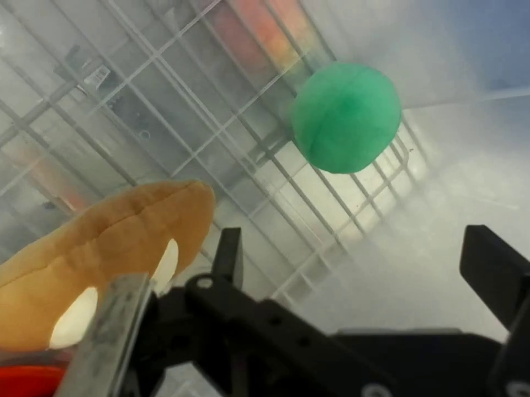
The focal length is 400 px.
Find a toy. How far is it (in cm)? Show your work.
Position in the image: (347, 118)
Edge pixels: (305, 158), (383, 74)
Apparent size = √((383 − 305)² + (158 − 74)²) = 115 px
True size ≈ 6.6 cm
Depth = focal length × true size / apparent size = 400 × 6.6 / 115 = 23.0 cm
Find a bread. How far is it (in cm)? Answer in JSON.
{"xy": [94, 264], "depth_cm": 21.5}
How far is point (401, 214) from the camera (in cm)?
33.2
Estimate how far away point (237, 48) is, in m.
0.261
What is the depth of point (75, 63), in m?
0.233
